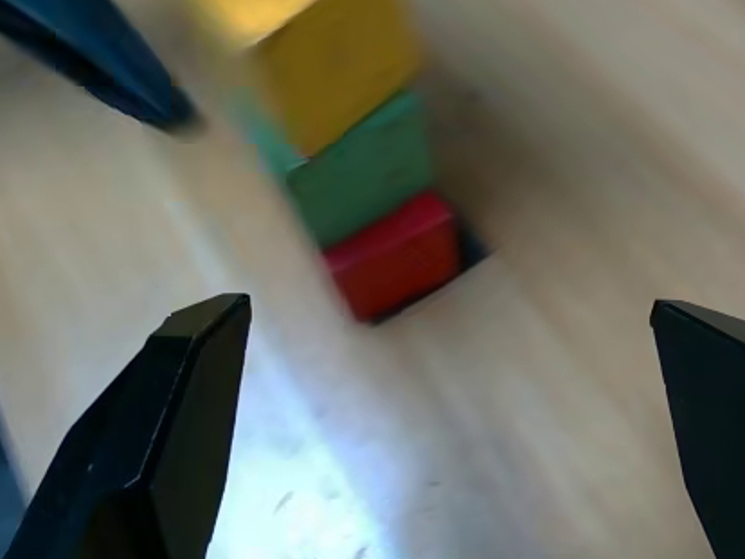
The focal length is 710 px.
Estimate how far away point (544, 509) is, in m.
0.208
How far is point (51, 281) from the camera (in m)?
0.271
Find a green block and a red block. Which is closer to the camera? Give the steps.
Green block: at (375, 166), depth: about 19.2 cm
Red block: at (403, 256), depth: about 21.9 cm
Depths: 19.2 < 21.9
Closer: green block
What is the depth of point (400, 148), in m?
0.192
